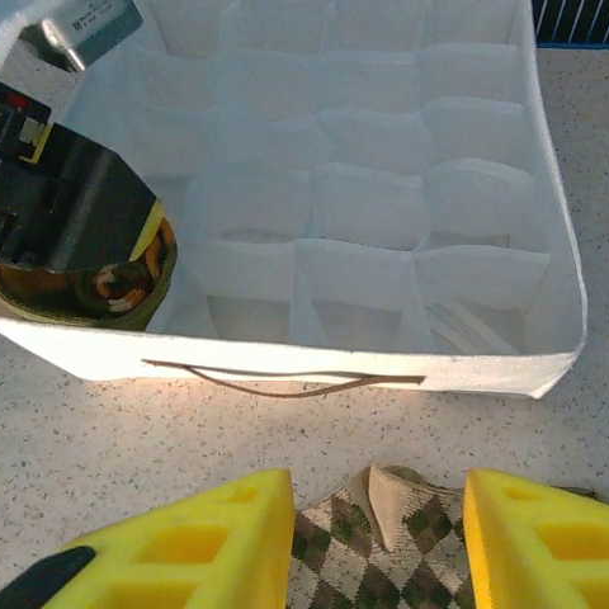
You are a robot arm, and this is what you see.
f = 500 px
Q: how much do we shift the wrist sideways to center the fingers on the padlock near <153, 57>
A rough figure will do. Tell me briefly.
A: I can't spot any padlock.
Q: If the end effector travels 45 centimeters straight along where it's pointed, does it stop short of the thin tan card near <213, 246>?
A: I can't tell, because I don't see any thin tan card.
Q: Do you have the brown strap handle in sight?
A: yes
